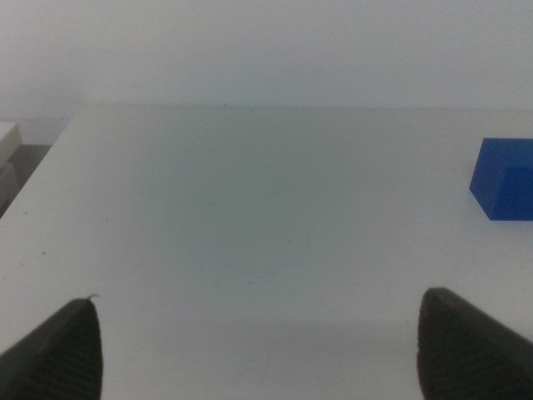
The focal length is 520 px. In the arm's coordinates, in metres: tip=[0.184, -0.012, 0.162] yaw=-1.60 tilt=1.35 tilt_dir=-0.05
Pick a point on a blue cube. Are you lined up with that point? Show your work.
Blue cube: pixel (520, 173)
Where the gripper would land if lowered straight down: below the picture
Error right in the picture ≈ 0.217 m
Error up in the picture ≈ 0.260 m
Picture right, in the arm's axes = (cos(yaw), sin(yaw)) = (cos(-1.60), sin(-1.60)) = (-0.029, -1.000)
Picture up, in the arm's axes = (-sin(yaw), cos(yaw)) = (1.000, -0.029)
Move = error right · picture right + error up · picture up = 0.217 · (-0.029, -1.000) + 0.260 · (1.000, -0.029) = (0.254, -0.225) m
Goal = tip + move = (0.184, -0.012) + (0.254, -0.225) = (0.438, -0.237) m
Distance to move = √(0.254² + (-0.225)²) = 0.339 m
Lined up (within 0.02 m)? 0.339 ≥ 0.02, so no
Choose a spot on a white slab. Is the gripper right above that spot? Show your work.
White slab: pixel (259, 228)
Where the gripper would land if lowered straight down: below the picture
Error right in the picture ≈ 0.020 m
Error up in the picture ≈ 0.249 m
Picture right, in the arm's axes = (cos(yaw), sin(yaw)) = (cos(-1.60), sin(-1.60)) = (-0.029, -1.000)
Picture up, in the arm's axes = (-sin(yaw), cos(yaw)) = (1.000, -0.029)
Move = error right · picture right + error up · picture up = 0.020 · (-0.029, -1.000) + 0.249 · (1.000, -0.029) = (0.248, -0.027) m
Goal = tip + move = (0.184, -0.012) + (0.248, -0.027) = (0.432, -0.039) m
Distance to move = √(0.248² + (-0.027)²) = 0.249 m
Lined up (within 0.02 m)? 0.249 ≥ 0.02, so no
